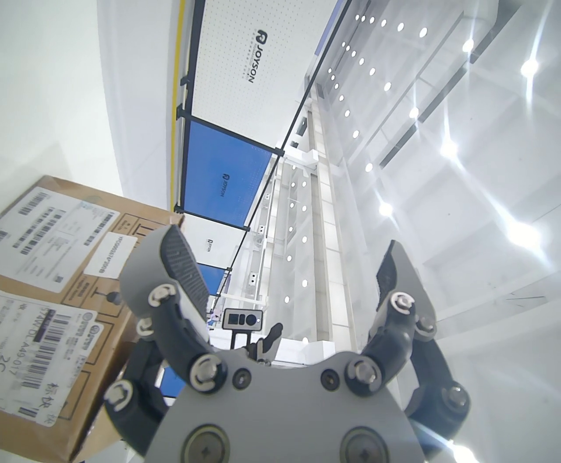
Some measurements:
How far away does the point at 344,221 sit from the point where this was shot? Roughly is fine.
6.10m
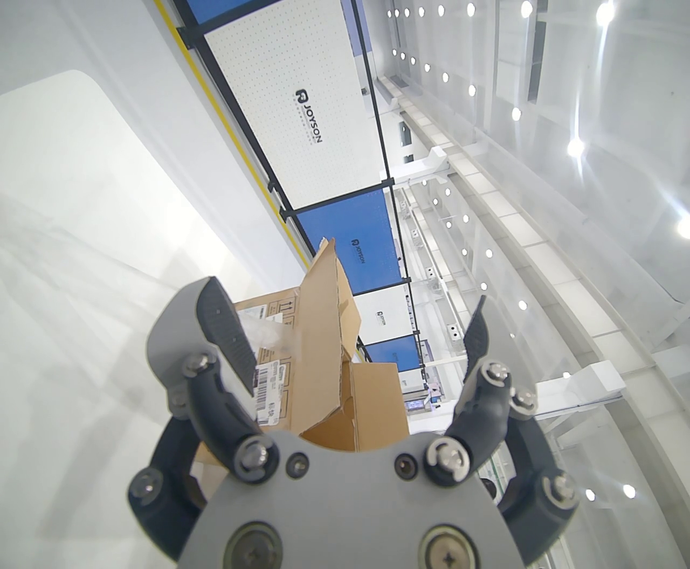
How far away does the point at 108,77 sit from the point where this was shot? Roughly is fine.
1.00m
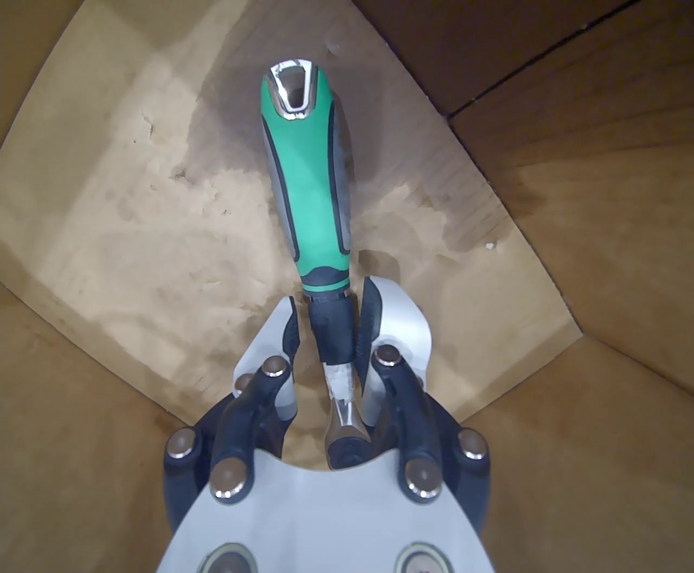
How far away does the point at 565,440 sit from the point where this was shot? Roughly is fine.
0.12m
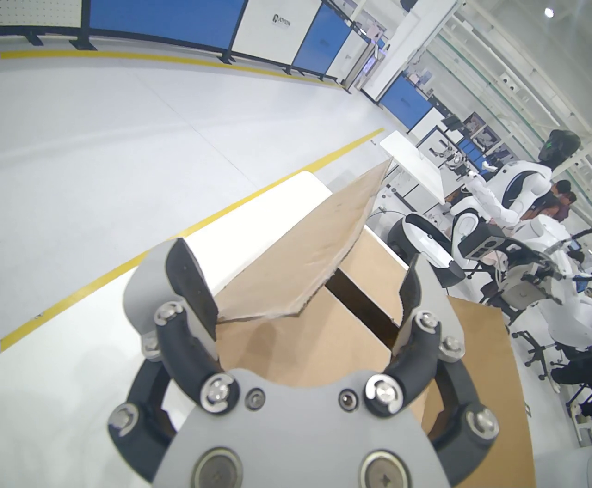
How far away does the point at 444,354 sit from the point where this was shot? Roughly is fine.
0.08m
